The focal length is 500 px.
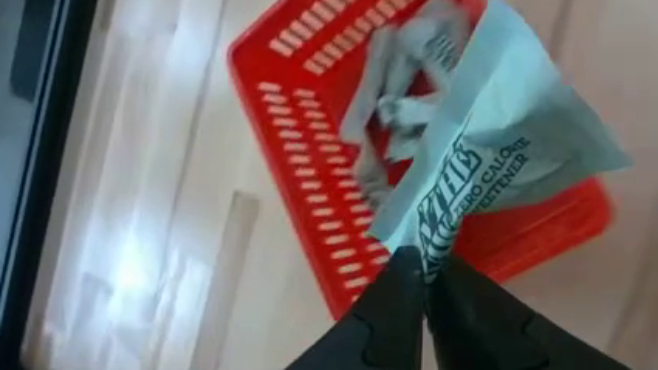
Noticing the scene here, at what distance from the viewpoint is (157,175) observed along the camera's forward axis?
0.356 meters

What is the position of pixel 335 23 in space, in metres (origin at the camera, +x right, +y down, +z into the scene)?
(0.004, -0.078, 0.245)

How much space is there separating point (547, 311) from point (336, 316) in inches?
3.63

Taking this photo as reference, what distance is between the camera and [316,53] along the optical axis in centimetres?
25.9

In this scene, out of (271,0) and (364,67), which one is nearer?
(364,67)

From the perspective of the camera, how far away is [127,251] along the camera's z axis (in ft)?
1.213

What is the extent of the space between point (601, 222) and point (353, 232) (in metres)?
0.113

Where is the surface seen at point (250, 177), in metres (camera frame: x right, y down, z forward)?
(-0.047, -0.005, 0.310)

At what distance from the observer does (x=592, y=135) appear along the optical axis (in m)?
0.090

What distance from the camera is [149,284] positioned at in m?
0.355

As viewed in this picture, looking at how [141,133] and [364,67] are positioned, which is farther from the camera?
[141,133]

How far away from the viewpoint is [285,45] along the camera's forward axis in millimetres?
249

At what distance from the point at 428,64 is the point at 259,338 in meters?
0.184

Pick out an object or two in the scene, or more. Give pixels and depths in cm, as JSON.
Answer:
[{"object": "red basket", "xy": [299, 146], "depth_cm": 24.3}]

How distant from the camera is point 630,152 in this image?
194mm

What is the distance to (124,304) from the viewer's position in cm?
36.8

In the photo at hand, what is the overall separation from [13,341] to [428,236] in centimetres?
44.9

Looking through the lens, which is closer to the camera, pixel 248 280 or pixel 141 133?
pixel 248 280
